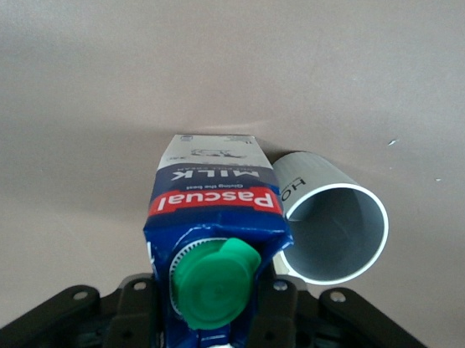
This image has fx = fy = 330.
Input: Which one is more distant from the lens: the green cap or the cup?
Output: the cup
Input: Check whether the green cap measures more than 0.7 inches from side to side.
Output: yes
